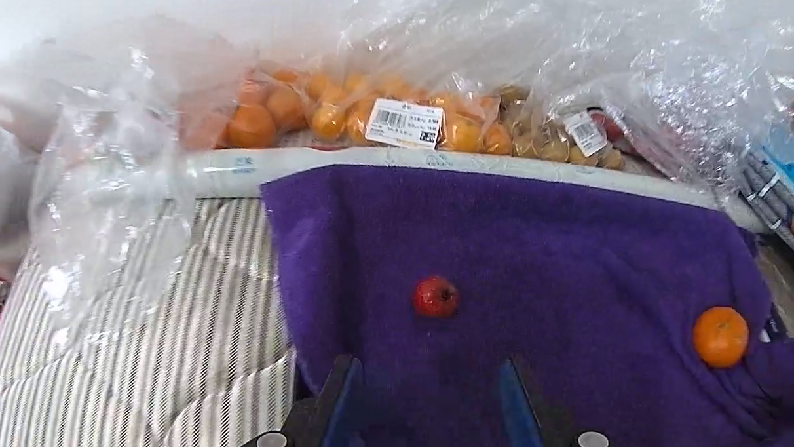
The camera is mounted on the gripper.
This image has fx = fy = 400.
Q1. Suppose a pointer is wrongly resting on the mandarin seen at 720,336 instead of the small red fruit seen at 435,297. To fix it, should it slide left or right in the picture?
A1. left

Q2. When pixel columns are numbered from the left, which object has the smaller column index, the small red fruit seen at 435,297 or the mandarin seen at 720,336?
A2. the small red fruit

